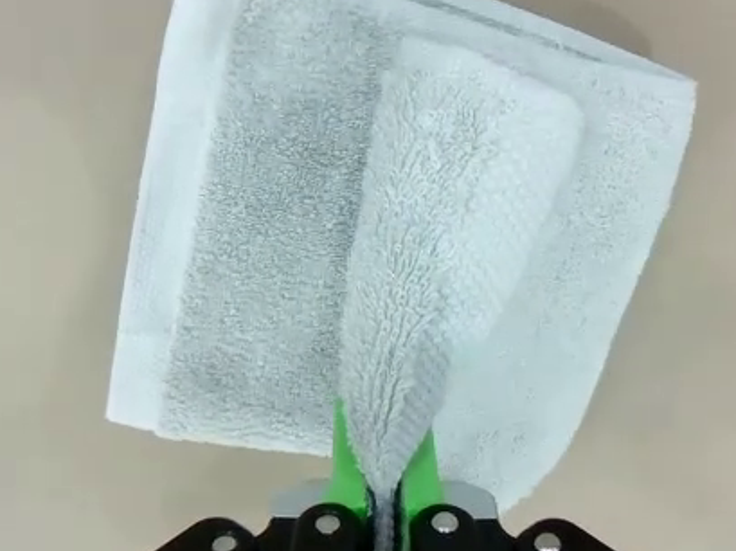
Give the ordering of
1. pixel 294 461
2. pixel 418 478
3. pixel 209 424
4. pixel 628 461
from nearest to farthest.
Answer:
1. pixel 418 478
2. pixel 209 424
3. pixel 294 461
4. pixel 628 461

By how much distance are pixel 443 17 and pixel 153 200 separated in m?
0.106

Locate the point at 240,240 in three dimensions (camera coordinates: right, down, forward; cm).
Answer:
(-4.2, -1.1, 21.1)

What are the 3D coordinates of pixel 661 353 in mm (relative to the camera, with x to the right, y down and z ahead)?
(128, 35, 264)

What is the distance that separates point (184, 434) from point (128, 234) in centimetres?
8.0

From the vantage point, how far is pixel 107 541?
27.7cm

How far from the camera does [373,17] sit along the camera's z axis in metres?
0.181

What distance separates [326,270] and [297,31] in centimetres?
8.0

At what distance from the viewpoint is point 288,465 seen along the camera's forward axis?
264mm

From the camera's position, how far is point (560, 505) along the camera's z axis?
0.999ft

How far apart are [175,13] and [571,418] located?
186 millimetres

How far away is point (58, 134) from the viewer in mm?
185

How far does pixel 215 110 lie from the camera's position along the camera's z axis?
0.616ft

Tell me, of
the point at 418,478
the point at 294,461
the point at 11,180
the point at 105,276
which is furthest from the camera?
the point at 294,461

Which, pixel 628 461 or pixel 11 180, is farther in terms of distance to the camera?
pixel 628 461

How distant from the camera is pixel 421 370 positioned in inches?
4.94

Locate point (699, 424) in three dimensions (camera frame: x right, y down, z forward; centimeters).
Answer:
(16.6, 7.7, 29.4)

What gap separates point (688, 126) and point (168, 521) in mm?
268

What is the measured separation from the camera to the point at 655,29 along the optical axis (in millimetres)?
193

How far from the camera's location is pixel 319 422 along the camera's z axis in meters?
0.243

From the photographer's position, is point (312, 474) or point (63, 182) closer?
point (63, 182)

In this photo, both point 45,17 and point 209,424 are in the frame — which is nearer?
point 45,17

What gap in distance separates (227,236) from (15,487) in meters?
0.164
